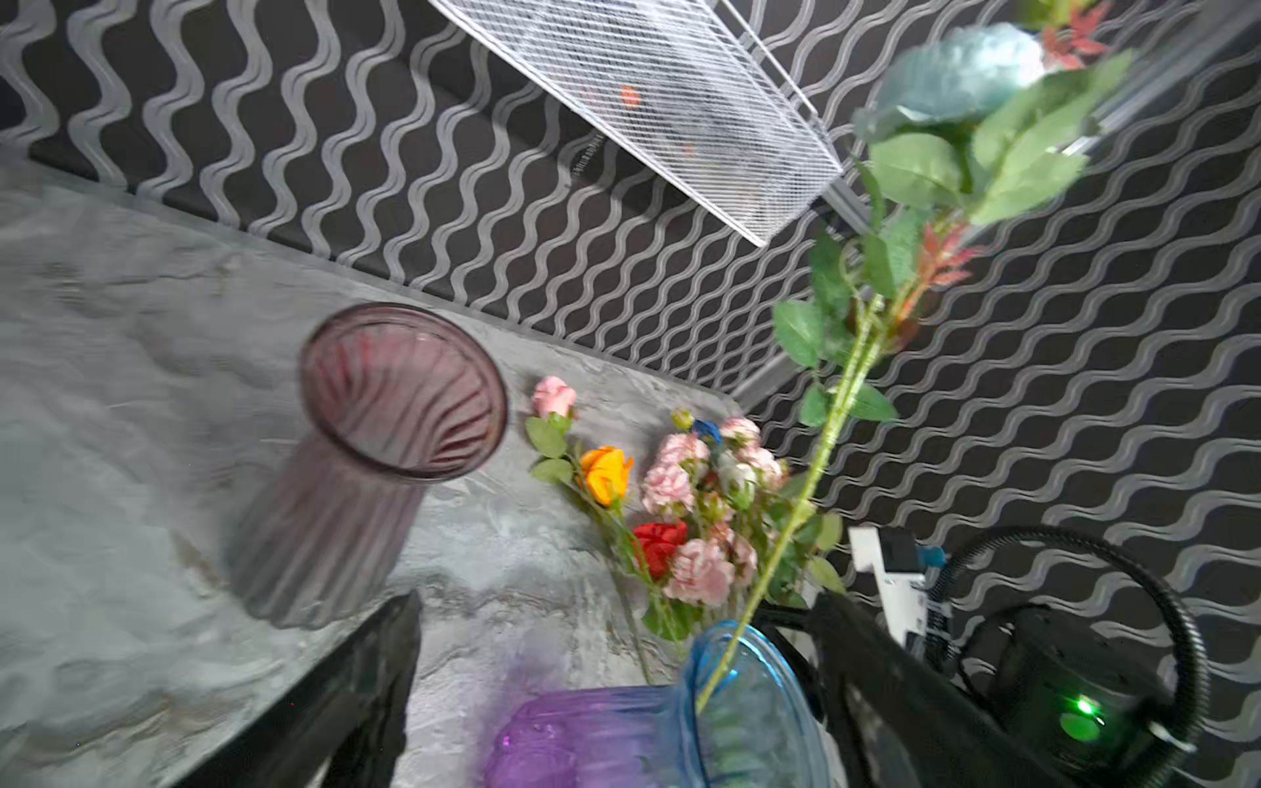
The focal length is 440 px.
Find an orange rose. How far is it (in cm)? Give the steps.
Position in the image: (606, 466)
Edges: (598, 449), (622, 497)
Size in pixels = sqrt((622 - 598)^2 + (497 - 449)^2) = 54 px
Physical size ≈ 6.0 cm
Distance from the camera = focal length * physical size / size in pixels = 440 * 6.0 / 54 = 48.9 cm
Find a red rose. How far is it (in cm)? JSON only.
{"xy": [659, 537], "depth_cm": 52.0}
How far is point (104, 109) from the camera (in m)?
0.375
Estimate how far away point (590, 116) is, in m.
0.334
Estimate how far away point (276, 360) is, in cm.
39.3
